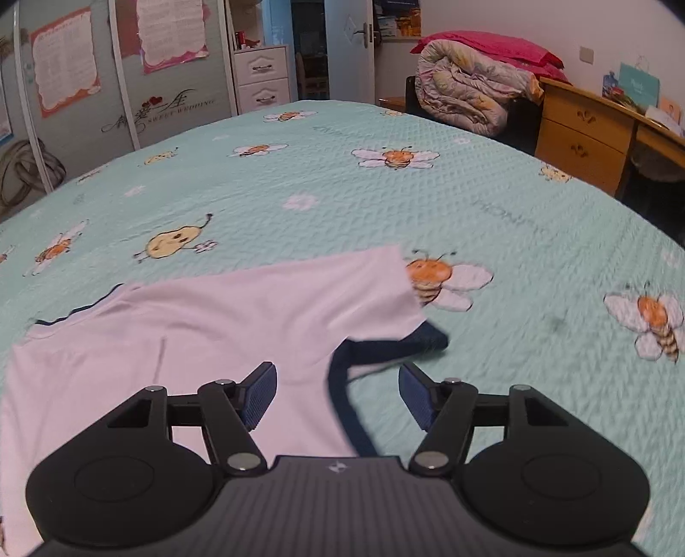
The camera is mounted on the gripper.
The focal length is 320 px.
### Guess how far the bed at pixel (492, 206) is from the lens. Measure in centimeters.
Depth: 45.1 cm.

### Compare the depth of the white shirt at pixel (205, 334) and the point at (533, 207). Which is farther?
I think the point at (533, 207).

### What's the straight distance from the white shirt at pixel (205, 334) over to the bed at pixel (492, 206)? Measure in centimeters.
It comes to 44.2 cm.

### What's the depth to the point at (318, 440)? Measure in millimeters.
Depth: 204 mm.

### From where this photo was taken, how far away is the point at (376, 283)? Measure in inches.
Somewhere near 12.8 in.

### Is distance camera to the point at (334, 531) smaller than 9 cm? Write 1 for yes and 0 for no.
1

